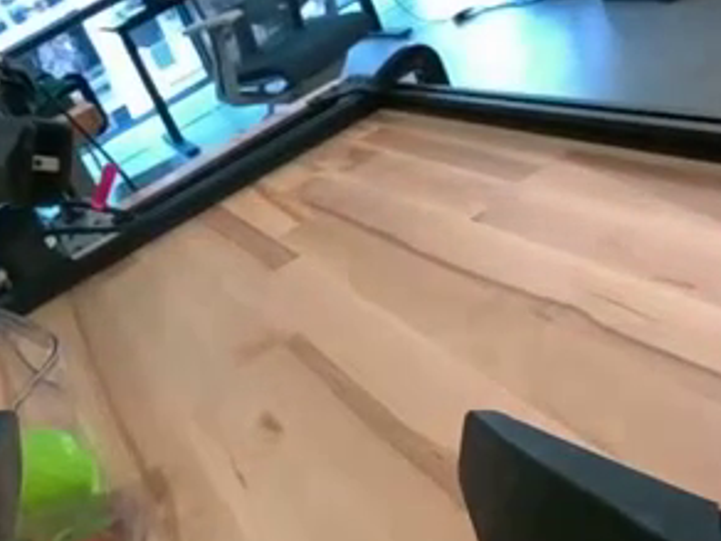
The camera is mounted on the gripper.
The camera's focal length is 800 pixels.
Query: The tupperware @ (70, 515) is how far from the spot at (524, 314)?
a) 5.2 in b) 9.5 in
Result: b)
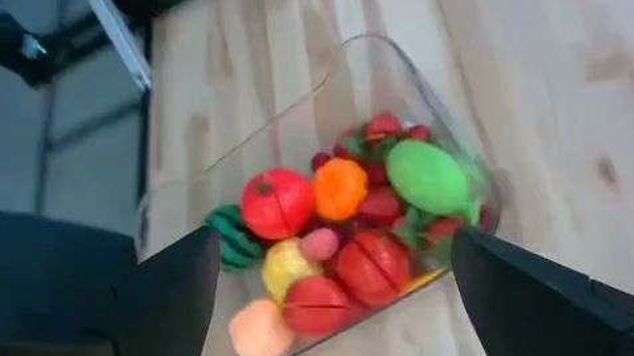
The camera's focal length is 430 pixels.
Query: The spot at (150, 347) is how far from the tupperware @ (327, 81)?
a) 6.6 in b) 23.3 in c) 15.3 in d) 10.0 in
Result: c)
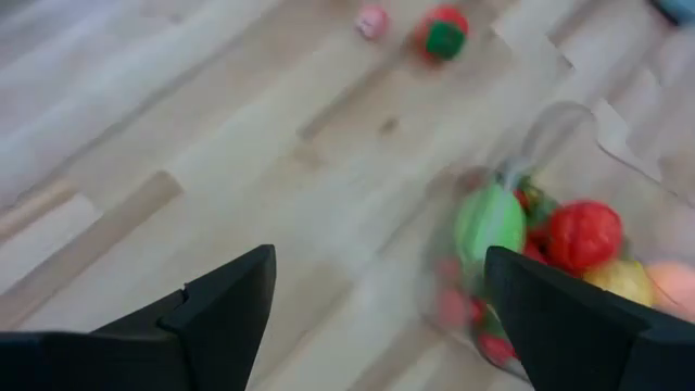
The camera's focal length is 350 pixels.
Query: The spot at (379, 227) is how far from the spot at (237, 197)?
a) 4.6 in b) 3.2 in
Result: a)
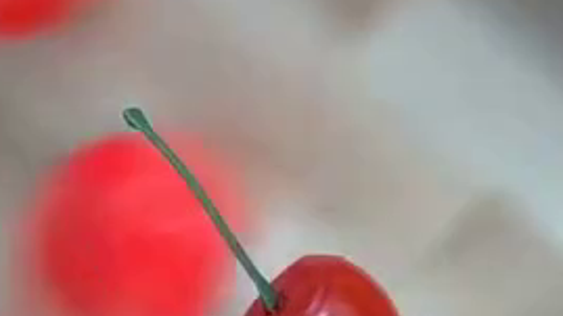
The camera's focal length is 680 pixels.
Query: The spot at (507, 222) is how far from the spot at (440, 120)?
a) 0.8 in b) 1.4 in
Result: b)
